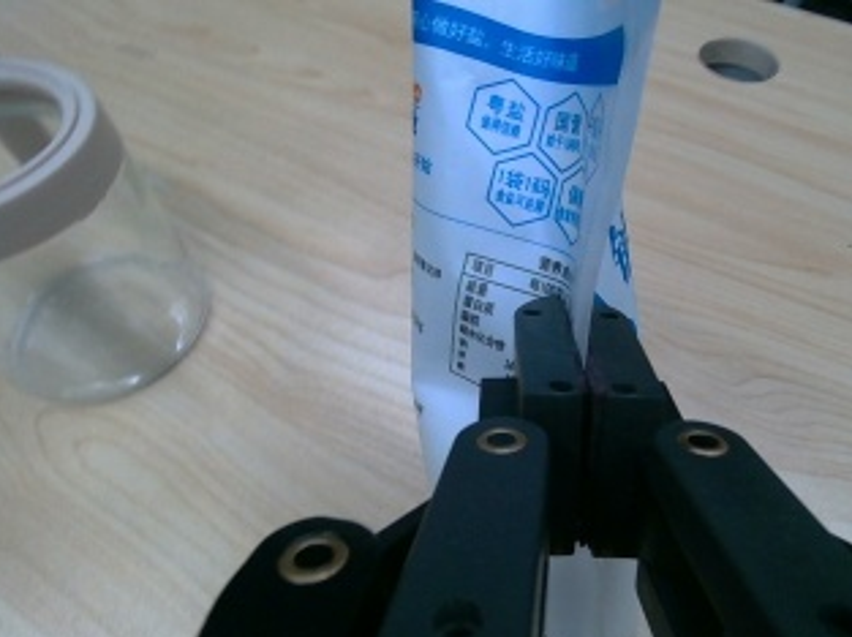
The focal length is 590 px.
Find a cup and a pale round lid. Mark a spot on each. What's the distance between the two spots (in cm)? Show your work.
Cup: at (74, 292), depth ≈ 18.4 cm
Pale round lid: at (6, 216), depth ≈ 15.5 cm
Difference in the image plane ≈ 1.9 cm
Depth difference = 18.4 - 15.5 = 2.9 cm
Straight-line distance = √(difference in the image plane² + depth difference²) = √(1.9² + 2.9²) = 3.5 cm
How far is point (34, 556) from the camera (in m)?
0.189
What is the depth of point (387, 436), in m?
0.216
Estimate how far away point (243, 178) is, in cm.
29.3
